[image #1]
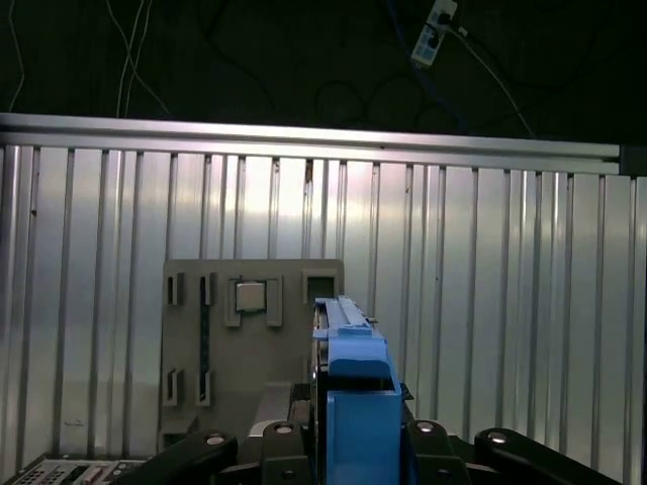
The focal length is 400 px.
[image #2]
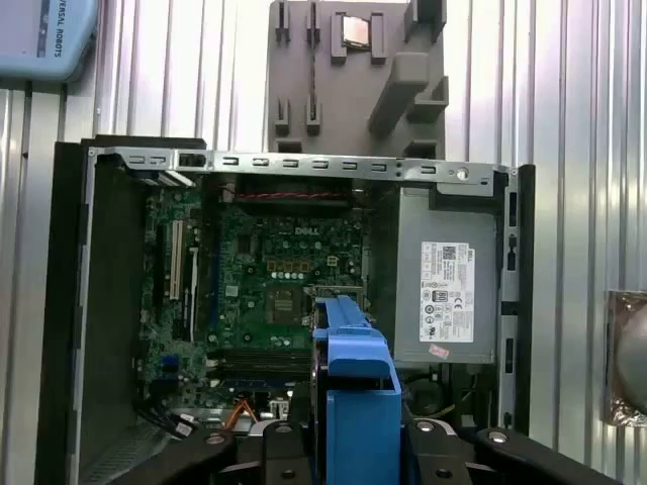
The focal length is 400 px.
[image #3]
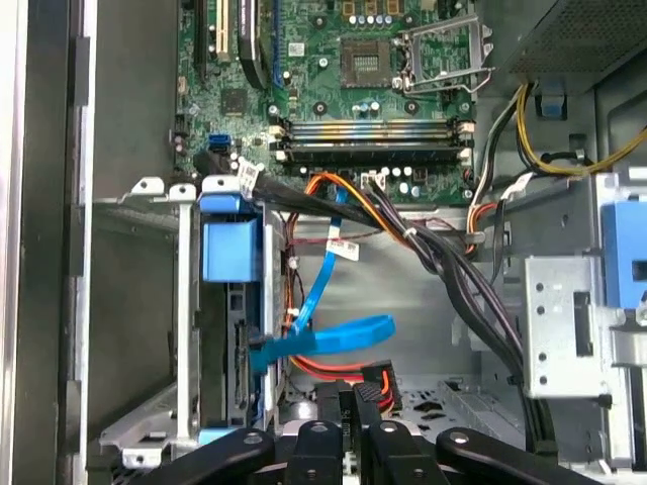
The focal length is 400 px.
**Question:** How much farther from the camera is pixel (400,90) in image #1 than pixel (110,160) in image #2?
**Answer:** 3.4 feet

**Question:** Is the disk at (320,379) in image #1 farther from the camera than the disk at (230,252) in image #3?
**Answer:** No

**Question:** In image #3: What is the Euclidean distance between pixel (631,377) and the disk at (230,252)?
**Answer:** 0.6 feet

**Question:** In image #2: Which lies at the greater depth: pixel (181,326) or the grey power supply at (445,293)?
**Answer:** Pixel (181,326)

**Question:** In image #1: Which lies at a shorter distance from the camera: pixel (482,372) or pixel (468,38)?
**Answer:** Pixel (482,372)

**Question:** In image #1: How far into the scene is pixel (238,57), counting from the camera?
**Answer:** 4.3 feet

